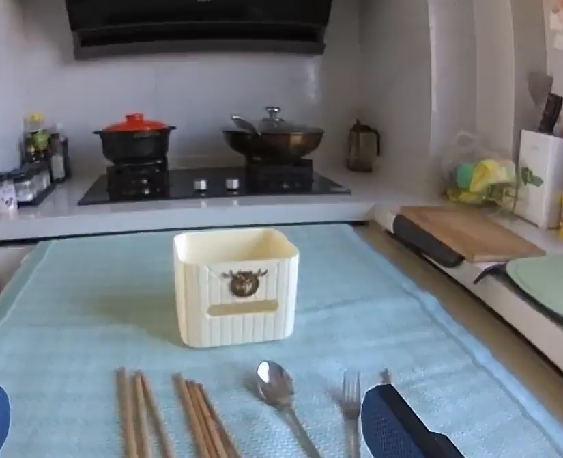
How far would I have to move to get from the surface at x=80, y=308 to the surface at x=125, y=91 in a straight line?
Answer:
39.8 in.
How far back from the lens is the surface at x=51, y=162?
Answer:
49.5 in.
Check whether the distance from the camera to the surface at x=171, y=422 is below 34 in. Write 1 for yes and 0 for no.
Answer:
1
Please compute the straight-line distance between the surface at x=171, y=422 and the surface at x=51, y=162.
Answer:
45.7 in.
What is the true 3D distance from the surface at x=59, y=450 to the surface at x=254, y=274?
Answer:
12.3 in.
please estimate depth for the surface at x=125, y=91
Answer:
54.3 in.
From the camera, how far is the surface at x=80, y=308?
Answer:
24.4 in.
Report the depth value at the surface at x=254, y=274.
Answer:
20.9 in.
